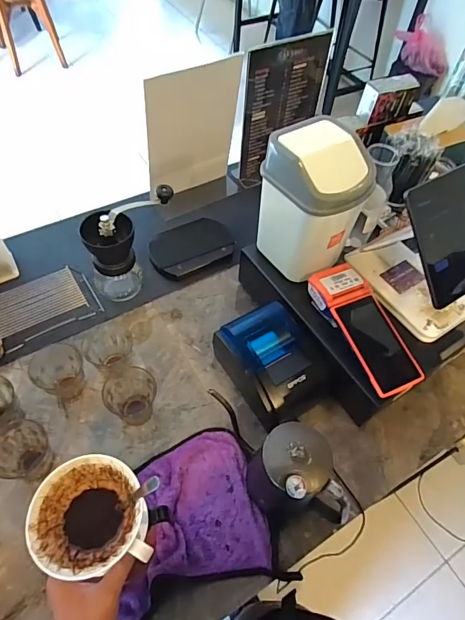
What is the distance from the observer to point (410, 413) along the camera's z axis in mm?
691

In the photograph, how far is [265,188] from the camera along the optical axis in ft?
2.076

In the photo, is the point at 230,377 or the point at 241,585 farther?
the point at 230,377

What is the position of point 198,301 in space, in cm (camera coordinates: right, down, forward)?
(-6.8, -1.7, 80.1)

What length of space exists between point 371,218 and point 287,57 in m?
0.394

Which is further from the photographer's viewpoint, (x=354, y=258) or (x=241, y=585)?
(x=354, y=258)

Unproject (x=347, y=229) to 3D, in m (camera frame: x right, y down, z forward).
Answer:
(0.185, -0.128, 0.653)

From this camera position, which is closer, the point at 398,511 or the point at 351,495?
the point at 351,495

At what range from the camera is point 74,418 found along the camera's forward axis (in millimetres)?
662

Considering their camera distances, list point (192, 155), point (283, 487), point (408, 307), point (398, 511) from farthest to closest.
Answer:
point (398, 511) → point (192, 155) → point (408, 307) → point (283, 487)

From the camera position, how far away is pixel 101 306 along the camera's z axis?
2.533 ft

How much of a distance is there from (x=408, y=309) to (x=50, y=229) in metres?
0.775

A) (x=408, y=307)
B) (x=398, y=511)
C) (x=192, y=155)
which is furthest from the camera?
(x=398, y=511)

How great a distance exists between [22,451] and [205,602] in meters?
0.339

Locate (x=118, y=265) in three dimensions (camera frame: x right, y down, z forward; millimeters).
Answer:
(-203, -79, 725)

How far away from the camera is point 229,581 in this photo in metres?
0.547

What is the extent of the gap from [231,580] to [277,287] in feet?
1.443

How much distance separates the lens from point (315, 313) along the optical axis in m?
0.676

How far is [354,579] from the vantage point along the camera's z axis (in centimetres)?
133.8

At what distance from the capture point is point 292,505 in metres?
0.597

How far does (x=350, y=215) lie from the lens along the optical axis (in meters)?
0.624

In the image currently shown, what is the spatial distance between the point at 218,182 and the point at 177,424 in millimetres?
619

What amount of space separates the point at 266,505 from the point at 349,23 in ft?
8.185
